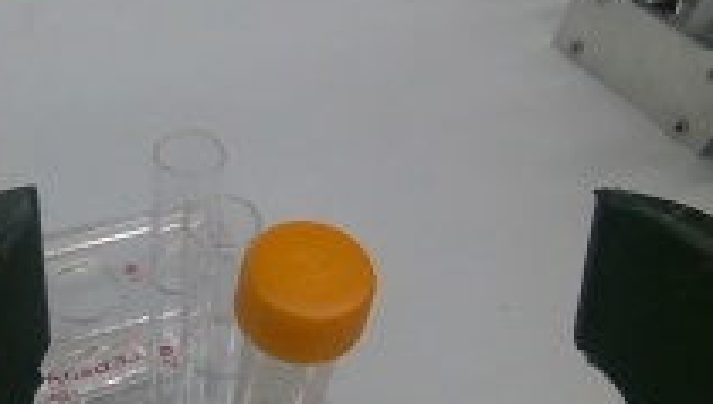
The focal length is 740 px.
Question: How far would I have to move to get from the surface at (72, 52) to the orange-capped tube seen at (303, 290) in a straight line (cm)? Digits only.
Answer: 28.0

Question: So how far away from us is the orange-capped tube seen at (303, 290) in this picture (cm)? Digits only.
Answer: 11.0

Question: What is the distance between the camera and the surface at (633, 290) (cm)? Digits only.
Answer: 9.8

Question: From where the camera sits, does the surface at (314, 52) lie nearer than the surface at (395, 181)? (yes/no)
Answer: no

Question: Of the two, the surface at (72, 52) and the surface at (439, 388), which is closest to the camera?
Answer: surface at (439, 388)

Question: Judging by depth only, is the surface at (429, 218) nearer to the viewer than the surface at (290, 354)? (yes/no)
Answer: no

